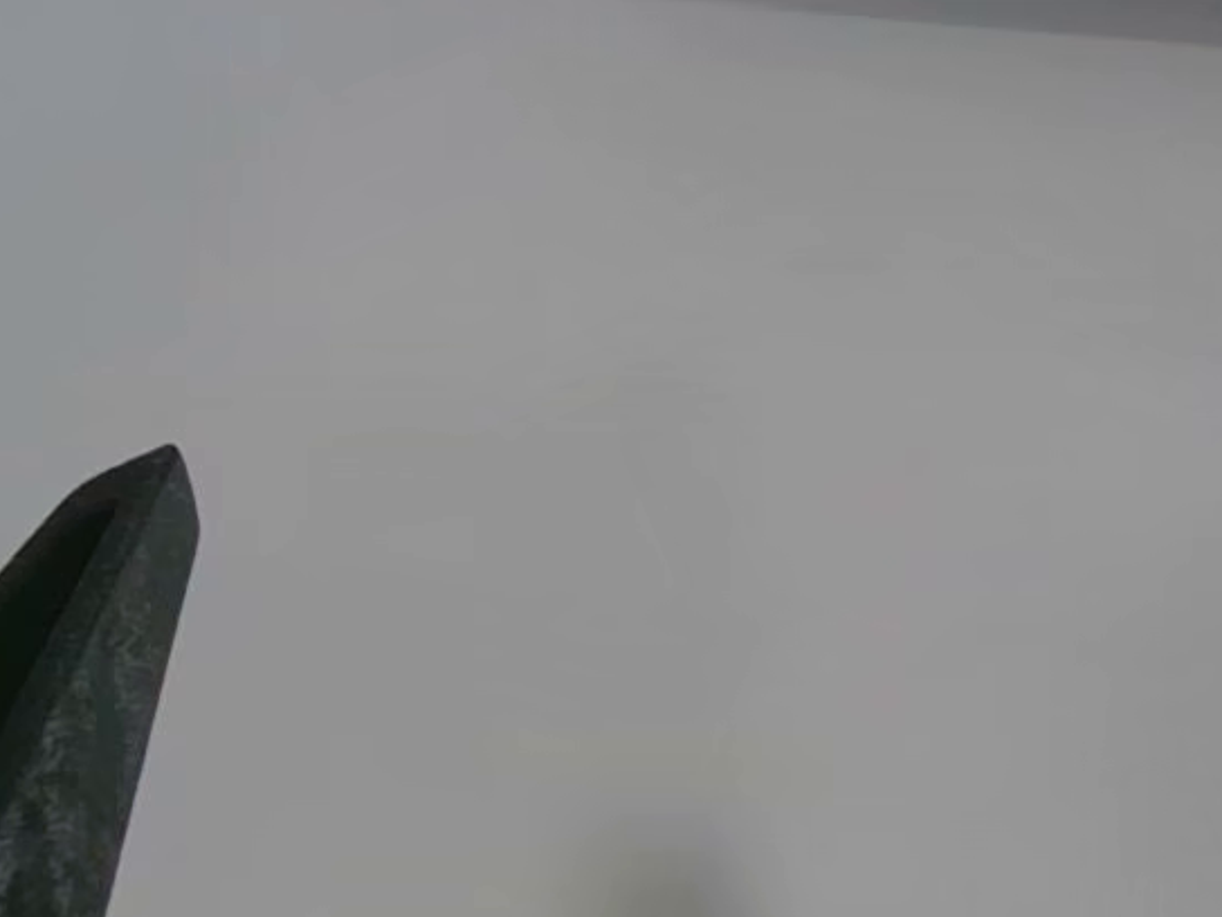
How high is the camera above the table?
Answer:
176 millimeters.
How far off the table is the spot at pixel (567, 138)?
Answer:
0 millimeters.
